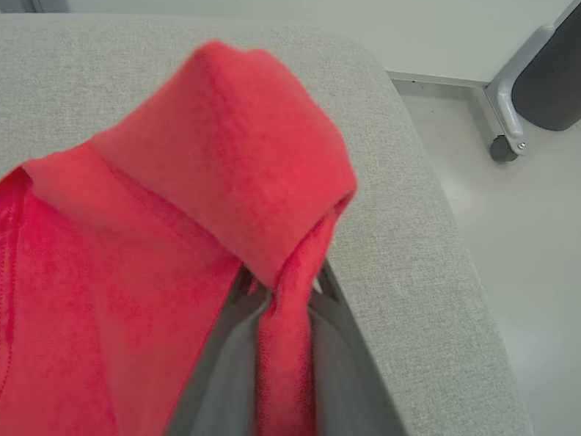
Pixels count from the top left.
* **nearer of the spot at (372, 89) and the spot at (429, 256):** The spot at (429, 256).
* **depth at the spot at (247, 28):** 36.2 centimeters.
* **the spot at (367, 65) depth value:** 38.8 centimeters.
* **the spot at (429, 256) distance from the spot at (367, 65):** 22.1 centimeters.
